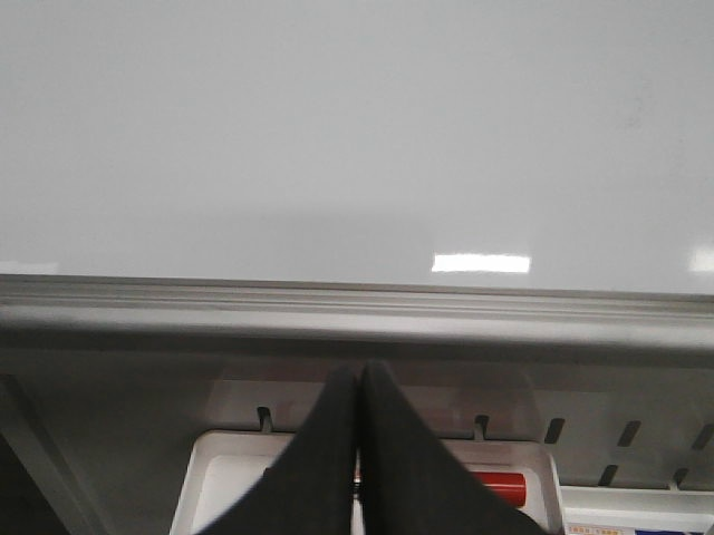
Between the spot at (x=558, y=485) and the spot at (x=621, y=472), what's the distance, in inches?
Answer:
~2.2in
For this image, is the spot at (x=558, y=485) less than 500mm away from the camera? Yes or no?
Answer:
yes
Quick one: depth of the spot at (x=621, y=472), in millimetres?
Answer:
~323mm
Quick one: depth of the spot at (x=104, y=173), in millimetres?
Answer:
~200mm
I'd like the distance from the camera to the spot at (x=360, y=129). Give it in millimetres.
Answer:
~196mm
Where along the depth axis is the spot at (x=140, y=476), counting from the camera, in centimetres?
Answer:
~34.8cm
